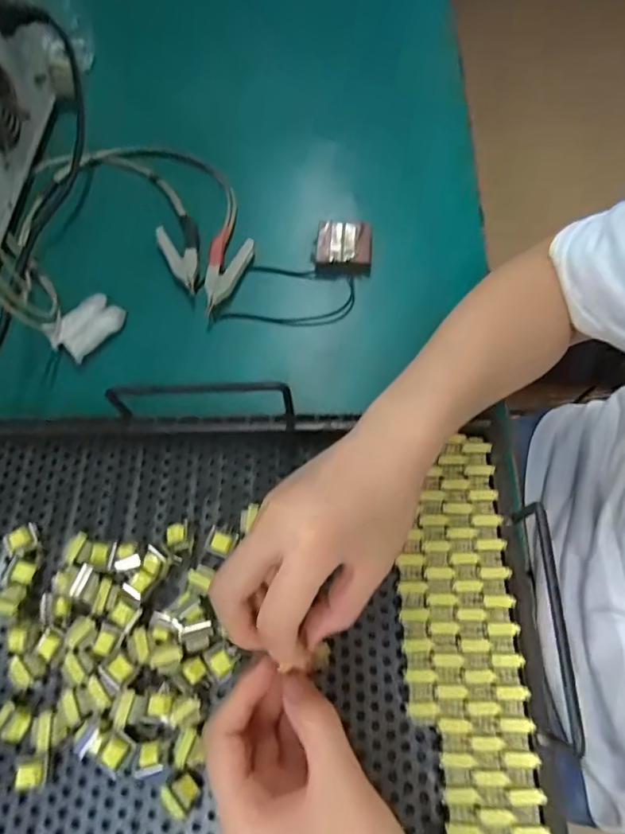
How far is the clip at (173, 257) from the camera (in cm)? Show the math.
Opposite edges: (163, 226), (190, 294)
Real size ≈ 6.6 cm
Size in the image = √((190 − 163)² + (294 − 226)²) = 73 px
Focal length ≈ 490 px
Distance = focal length × real size ÷ size in the image = 490 × 6.6 ÷ 73 = 44.3 cm
